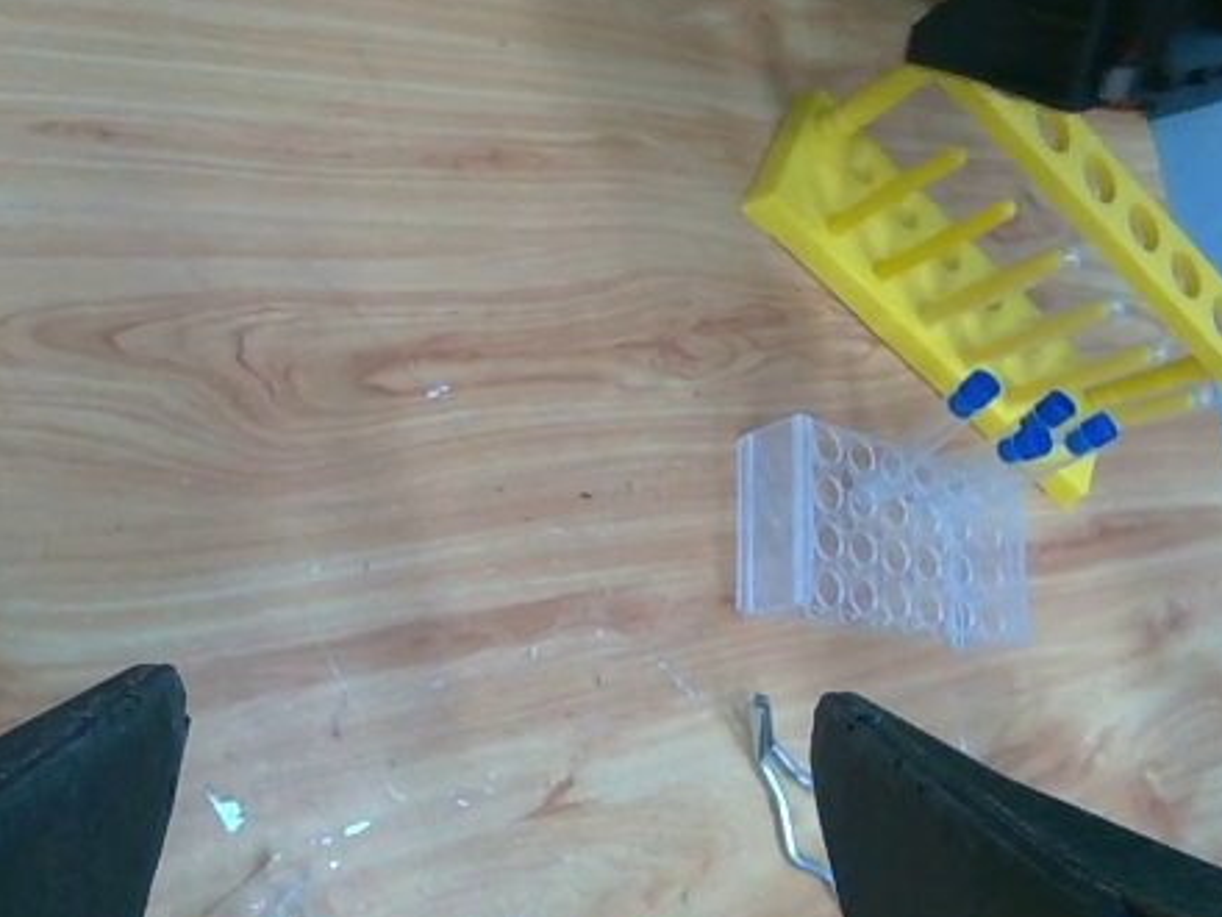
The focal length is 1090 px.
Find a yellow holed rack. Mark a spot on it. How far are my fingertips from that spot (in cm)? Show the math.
Where the fingertips would meet: pixel (492, 703), depth ≈ 14.9 cm
Yellow holed rack: pixel (859, 218), depth ≈ 47.7 cm
Ahead = object depth − fingertip depth = 47.7 − 14.9 = 32.8 cm
Right of the fingertips ≈ 16.1 cm
Down from the fingertips ≈ -17.3 cm
Total distance = √(ahead² + right² + down²) = √(32.8² + 16.1² + (-17.3)²) = 40.4 cm
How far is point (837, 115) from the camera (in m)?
0.48
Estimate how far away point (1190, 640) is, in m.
0.59
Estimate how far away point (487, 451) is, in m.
0.39
